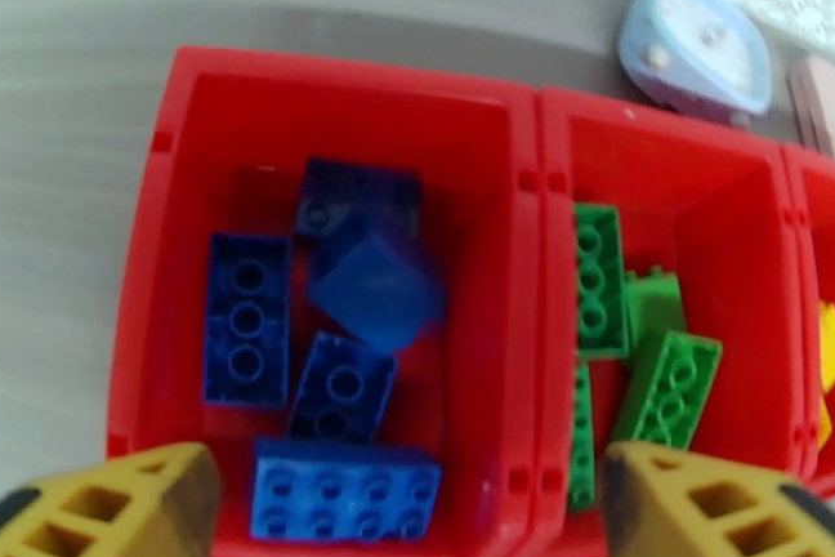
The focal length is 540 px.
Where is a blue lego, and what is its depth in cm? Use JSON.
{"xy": [348, 379], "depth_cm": 18.9}
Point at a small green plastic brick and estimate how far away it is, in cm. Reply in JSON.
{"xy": [674, 364], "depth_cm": 19.2}
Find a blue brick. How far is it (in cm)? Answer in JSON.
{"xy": [320, 491], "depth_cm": 15.5}
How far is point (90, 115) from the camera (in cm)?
22.6
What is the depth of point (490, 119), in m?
0.175
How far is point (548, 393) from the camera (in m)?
0.141
